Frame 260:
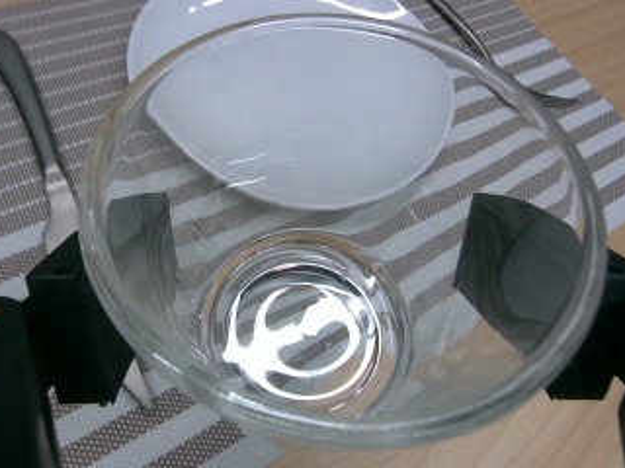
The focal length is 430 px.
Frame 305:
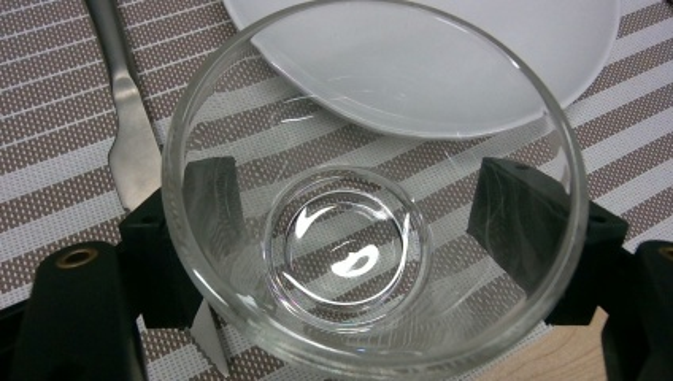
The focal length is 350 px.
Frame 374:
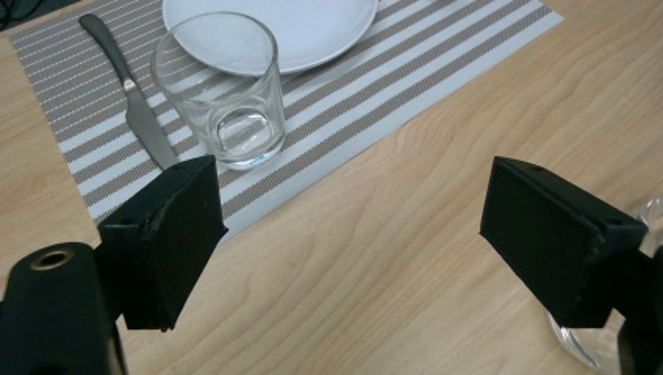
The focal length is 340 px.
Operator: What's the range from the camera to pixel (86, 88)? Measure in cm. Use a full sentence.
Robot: From where the picture was taken, pixel (86, 88) is about 29.7 cm away.
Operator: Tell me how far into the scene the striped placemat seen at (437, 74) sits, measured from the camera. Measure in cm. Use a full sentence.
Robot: From where the picture was taken, the striped placemat seen at (437, 74) is about 30.4 cm away.
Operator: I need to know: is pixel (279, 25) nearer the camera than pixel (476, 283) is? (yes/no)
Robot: No
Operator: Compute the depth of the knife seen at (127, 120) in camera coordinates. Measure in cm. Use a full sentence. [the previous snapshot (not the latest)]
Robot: The image puts the knife seen at (127, 120) at a depth of 14.5 cm.
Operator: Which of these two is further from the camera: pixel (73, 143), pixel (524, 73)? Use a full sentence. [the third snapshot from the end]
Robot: Of pixel (73, 143) and pixel (524, 73), the camera is farther from pixel (524, 73).
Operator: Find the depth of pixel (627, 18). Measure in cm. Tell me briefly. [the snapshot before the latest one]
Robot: The distance from the camera to pixel (627, 18) is 19.0 cm.
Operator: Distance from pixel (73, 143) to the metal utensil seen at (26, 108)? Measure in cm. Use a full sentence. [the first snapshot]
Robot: The estimated distance from pixel (73, 143) to the metal utensil seen at (26, 108) is 3.1 cm.
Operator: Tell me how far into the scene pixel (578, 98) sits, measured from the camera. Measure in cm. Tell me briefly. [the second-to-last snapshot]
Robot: The range from the camera to pixel (578, 98) is 17.3 cm.
